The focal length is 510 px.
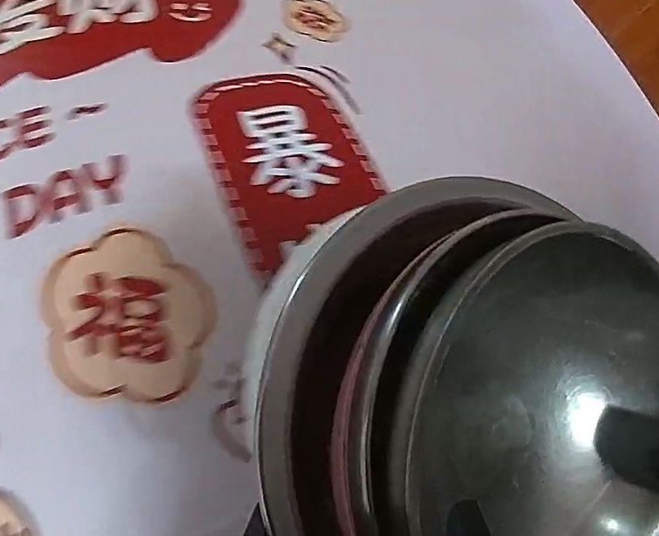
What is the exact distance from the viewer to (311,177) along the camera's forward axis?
296mm

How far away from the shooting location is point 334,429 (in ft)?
0.32

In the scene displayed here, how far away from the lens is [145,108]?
0.28 m

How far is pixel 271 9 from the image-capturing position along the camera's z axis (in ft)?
1.17

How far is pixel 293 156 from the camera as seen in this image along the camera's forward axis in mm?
300

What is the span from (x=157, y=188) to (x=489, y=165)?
226mm

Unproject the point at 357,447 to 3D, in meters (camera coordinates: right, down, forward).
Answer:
(0.005, 0.034, 0.091)

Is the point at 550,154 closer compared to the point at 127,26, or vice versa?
the point at 127,26

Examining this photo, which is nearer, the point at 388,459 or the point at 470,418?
the point at 388,459

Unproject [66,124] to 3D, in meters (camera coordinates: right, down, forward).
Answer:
(-0.155, -0.094, 0.266)

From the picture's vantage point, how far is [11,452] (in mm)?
187

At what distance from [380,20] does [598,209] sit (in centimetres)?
23.7

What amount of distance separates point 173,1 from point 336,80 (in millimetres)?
143

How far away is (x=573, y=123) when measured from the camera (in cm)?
41.9

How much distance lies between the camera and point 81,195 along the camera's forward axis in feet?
0.82

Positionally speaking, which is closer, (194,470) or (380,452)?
(380,452)

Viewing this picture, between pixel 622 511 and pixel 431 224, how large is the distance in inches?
4.21

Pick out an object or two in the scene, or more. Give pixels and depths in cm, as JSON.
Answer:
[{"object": "stacked metal dishes", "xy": [479, 441], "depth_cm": 12.5}]
